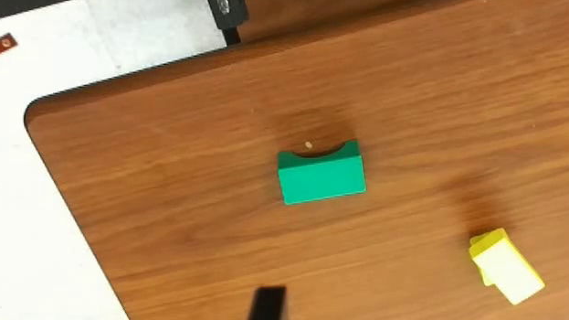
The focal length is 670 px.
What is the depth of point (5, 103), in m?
1.242
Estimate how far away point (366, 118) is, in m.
0.489
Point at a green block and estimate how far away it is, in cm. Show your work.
Location: (317, 178)
Opposite edges: (280, 179), (362, 165)
Size in pixels = √((362 − 280)² + (179 − 165)²) = 83 px
Physical size ≈ 5.9 cm
Depth = focal length × physical size ÷ size in pixels = 670 × 5.9 ÷ 83 = 47.6 cm
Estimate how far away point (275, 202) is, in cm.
52.1
